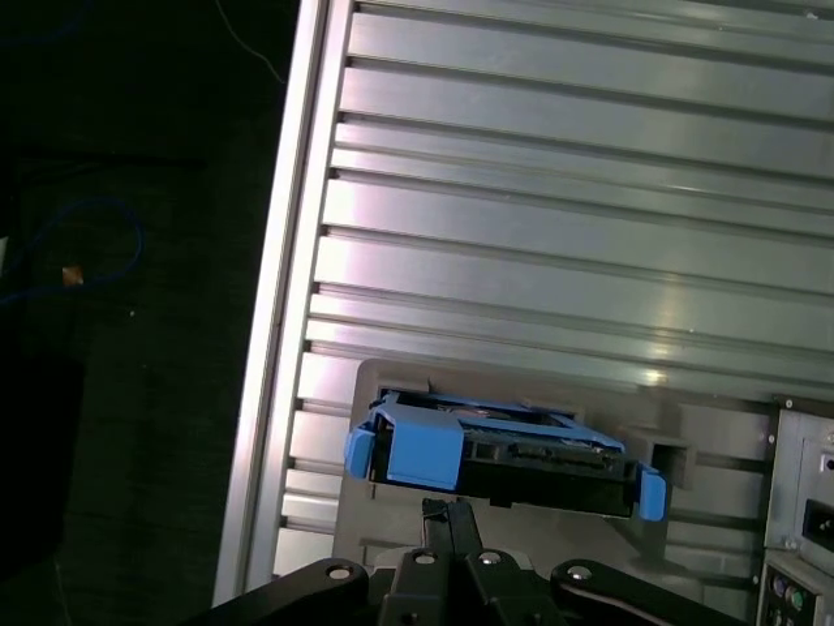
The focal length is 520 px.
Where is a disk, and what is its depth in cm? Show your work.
Location: (502, 450)
Edge pixels: (350, 431), (663, 478)
Size in pixels = √((663 - 350)² + (478 - 431)²) = 317 px
Real size ≈ 11.5 cm
Distance = focal length × real size / size in pixels = 520 × 11.5 / 317 = 18.9 cm
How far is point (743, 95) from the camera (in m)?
0.351
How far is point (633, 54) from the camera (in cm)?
35.3
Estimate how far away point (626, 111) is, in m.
0.352
